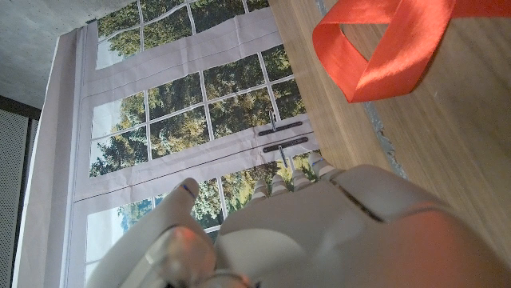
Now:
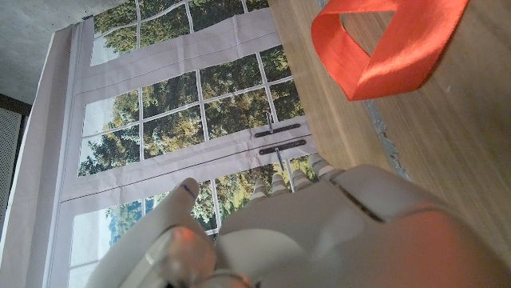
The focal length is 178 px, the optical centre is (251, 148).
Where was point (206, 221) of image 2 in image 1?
[213, 217]
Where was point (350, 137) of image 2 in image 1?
[351, 135]
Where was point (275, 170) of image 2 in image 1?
[278, 167]
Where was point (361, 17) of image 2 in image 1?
[359, 25]
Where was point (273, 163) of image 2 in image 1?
[277, 160]
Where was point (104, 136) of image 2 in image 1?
[112, 138]
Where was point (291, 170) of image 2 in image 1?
[293, 167]
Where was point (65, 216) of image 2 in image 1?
[79, 215]
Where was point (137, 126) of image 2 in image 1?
[144, 128]
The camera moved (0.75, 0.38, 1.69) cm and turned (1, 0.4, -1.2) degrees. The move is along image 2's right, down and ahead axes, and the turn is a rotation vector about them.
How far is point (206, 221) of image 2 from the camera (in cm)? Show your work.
In image 1: (213, 217)
Lens distortion: small, but non-square pixels can throw off triangulation
Depth ~ 44.0 cm
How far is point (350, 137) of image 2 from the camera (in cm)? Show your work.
In image 1: (351, 135)
Lens distortion: small
Without the rotation = (351, 135) rotated by (-1, -0.4, 1.2) degrees = (349, 140)
Disparity in y = 140 - 137 = 3 px, too small to triangulate
Depth ~ 26.2 cm
